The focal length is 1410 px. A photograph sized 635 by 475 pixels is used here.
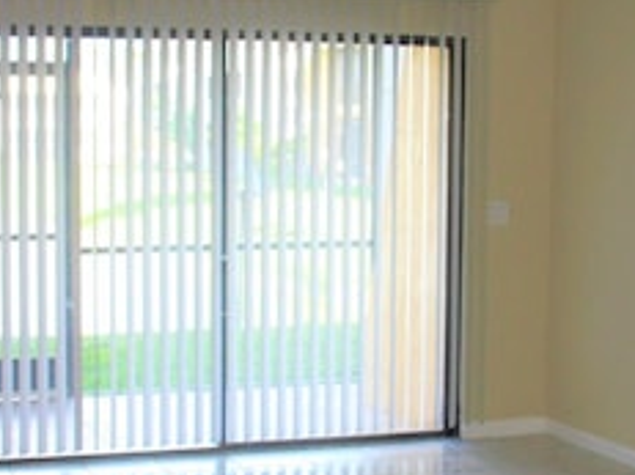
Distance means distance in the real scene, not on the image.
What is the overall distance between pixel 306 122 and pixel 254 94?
296mm

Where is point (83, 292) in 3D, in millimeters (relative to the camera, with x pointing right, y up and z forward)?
(-1097, -259, 6598)

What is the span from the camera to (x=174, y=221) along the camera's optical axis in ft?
22.0

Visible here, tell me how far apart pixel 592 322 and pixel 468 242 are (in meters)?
0.75

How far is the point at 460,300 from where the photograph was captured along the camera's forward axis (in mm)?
7266

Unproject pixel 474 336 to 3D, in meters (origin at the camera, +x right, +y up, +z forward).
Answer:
(0.81, -0.51, 7.28)

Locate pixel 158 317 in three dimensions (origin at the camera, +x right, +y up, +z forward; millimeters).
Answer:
(-764, -382, 6731)

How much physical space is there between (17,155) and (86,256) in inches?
22.4

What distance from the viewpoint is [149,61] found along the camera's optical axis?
6.60 m

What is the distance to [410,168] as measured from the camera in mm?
7125

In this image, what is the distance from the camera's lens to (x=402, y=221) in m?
7.13

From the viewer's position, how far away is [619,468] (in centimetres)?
670

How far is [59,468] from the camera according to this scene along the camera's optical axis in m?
6.55

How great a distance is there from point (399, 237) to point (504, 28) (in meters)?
1.20

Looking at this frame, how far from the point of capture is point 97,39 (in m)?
6.52

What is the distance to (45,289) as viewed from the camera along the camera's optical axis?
6535mm

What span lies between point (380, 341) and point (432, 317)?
0.31 meters

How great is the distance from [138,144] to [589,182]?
225 centimetres
